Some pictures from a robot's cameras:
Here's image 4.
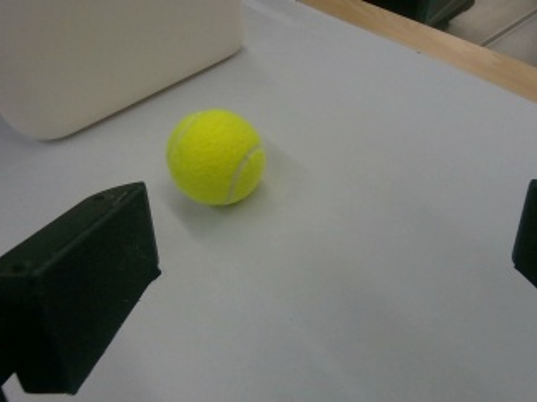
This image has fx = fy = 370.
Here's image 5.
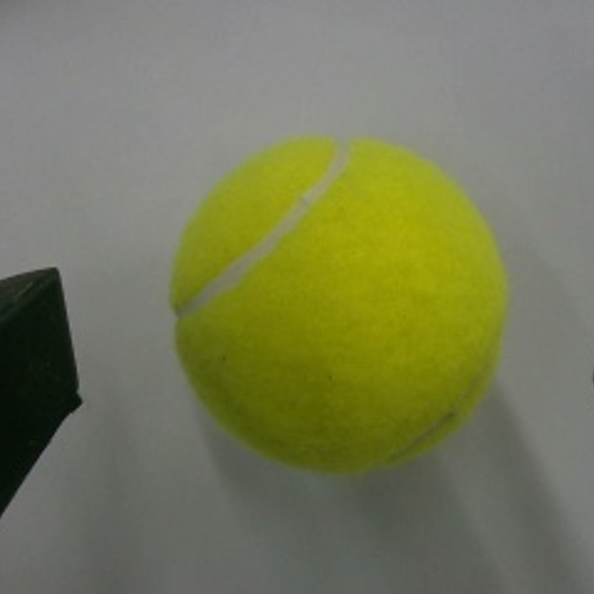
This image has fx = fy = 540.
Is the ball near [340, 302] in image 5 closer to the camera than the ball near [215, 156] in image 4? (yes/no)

Yes.

